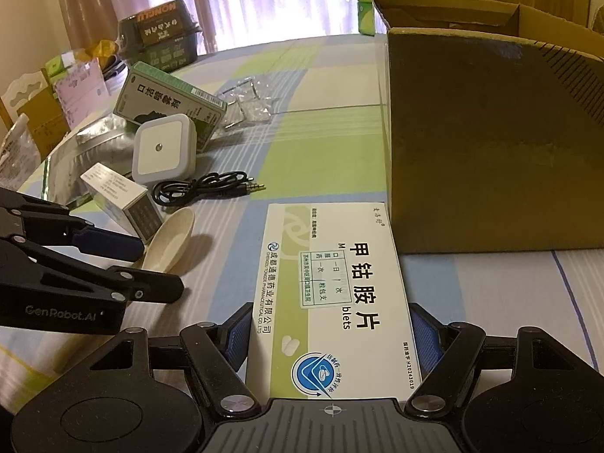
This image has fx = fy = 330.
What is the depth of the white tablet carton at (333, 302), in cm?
13.3
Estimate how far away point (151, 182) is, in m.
0.270
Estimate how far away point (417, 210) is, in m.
0.172
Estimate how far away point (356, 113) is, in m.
0.355
